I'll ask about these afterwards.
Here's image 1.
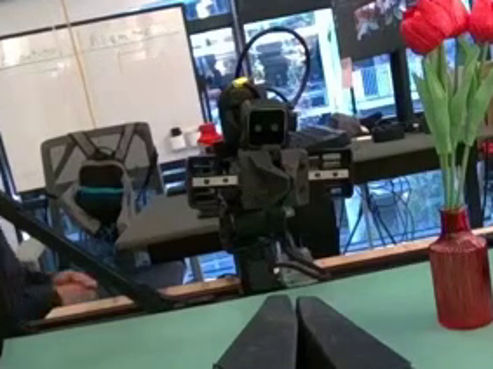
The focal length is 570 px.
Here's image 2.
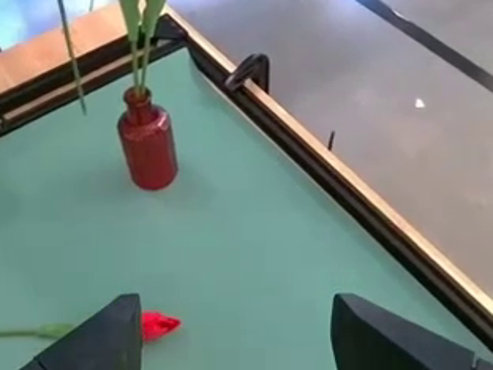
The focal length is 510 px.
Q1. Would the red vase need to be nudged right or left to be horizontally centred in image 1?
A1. left

